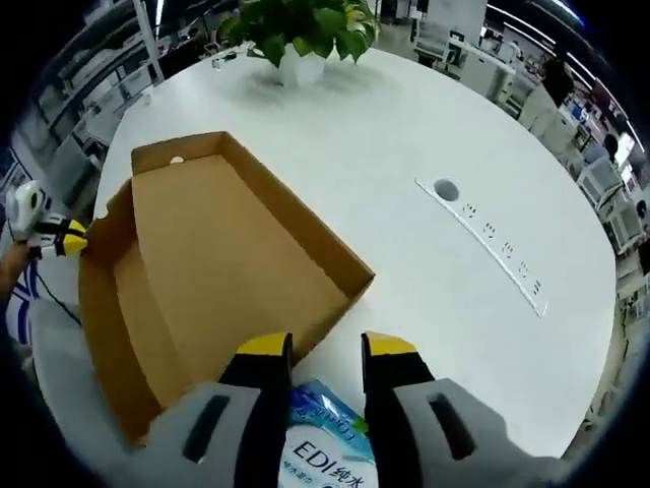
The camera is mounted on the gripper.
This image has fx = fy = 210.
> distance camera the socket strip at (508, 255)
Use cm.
21.8 centimeters
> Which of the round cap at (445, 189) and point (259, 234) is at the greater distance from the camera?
the round cap at (445, 189)
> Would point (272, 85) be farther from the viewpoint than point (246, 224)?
yes
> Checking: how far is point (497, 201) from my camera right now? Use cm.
25.8 centimeters
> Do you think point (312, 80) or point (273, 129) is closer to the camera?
point (273, 129)
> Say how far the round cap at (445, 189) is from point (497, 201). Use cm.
10.4 centimeters
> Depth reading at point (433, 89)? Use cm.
43.3 centimeters
